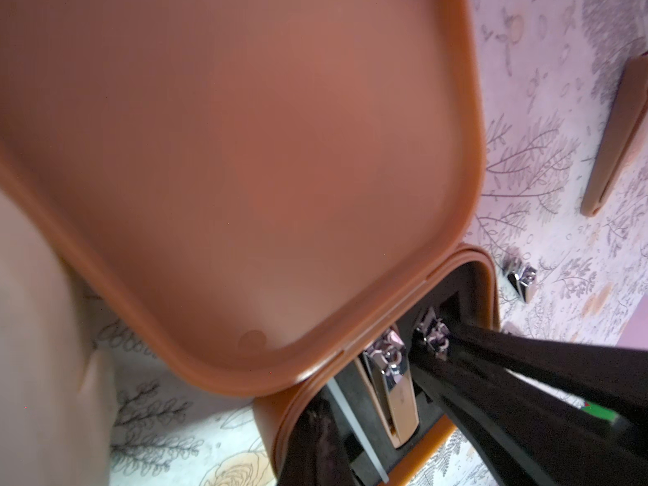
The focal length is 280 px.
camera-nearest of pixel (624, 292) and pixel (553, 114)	pixel (553, 114)
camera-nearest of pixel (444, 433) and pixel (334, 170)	pixel (334, 170)
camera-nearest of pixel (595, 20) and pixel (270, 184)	pixel (270, 184)
